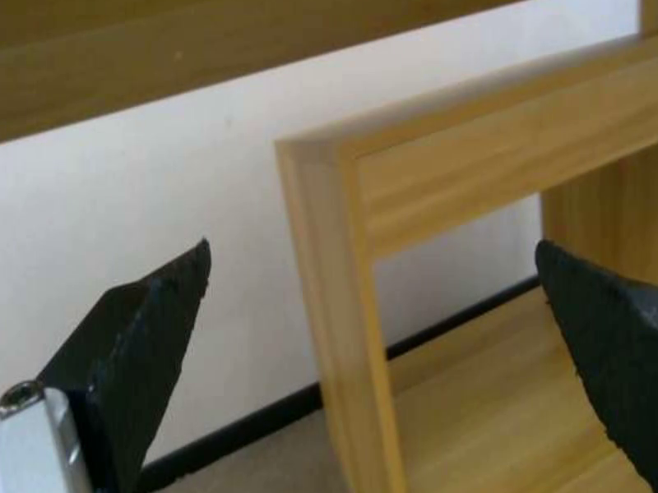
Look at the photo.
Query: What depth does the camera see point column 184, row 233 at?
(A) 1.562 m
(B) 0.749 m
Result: (B) 0.749 m
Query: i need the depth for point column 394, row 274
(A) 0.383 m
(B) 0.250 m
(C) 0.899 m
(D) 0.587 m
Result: (C) 0.899 m
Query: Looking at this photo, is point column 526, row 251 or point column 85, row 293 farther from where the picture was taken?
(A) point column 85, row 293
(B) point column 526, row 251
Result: (B) point column 526, row 251
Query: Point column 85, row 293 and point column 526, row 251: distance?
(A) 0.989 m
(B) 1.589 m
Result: (A) 0.989 m
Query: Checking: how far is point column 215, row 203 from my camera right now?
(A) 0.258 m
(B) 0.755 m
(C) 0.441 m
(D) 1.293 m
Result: (B) 0.755 m
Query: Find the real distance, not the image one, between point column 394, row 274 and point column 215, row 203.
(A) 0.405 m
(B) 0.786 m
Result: (A) 0.405 m
